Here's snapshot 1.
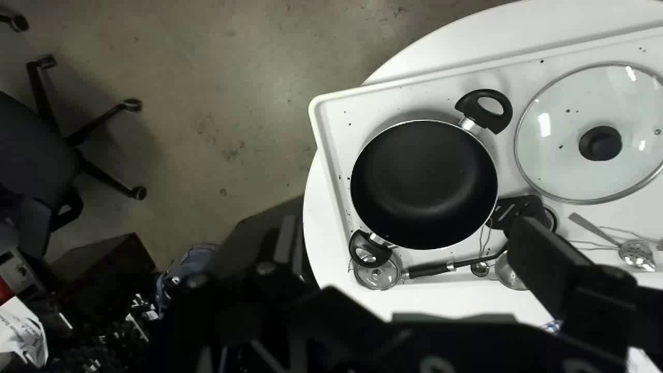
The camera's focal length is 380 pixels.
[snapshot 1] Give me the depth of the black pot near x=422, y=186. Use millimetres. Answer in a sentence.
The distance between the lens and the black pot near x=422, y=186 is 759 millimetres.
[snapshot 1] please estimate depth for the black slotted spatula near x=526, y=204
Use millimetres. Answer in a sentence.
The image puts the black slotted spatula near x=526, y=204 at a depth of 697 millimetres.
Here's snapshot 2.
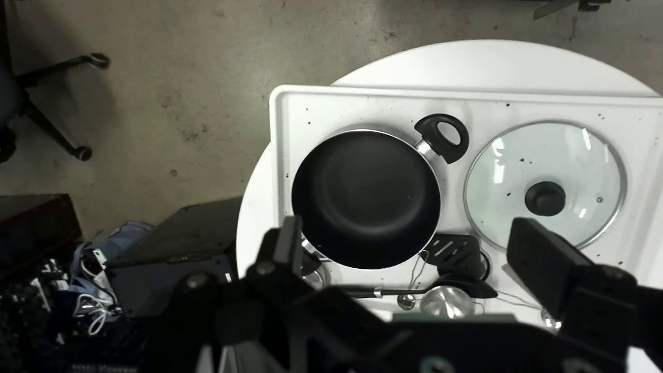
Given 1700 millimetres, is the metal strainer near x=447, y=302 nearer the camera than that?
Yes.
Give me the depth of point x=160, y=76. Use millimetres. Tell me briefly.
Point x=160, y=76 has a depth from the camera of 1624 millimetres.
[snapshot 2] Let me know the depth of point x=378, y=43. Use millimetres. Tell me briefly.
Point x=378, y=43 has a depth from the camera of 1378 millimetres.
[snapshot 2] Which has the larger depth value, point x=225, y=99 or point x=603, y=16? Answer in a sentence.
Of point x=225, y=99 and point x=603, y=16, the one with the larger depth is point x=225, y=99.
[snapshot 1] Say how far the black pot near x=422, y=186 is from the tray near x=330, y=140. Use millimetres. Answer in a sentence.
Measured point to point, the black pot near x=422, y=186 and the tray near x=330, y=140 are 207 millimetres apart.
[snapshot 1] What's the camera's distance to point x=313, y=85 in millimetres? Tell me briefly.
The depth of point x=313, y=85 is 1536 millimetres.
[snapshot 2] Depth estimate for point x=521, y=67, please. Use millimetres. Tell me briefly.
Point x=521, y=67 sits 605 millimetres from the camera.
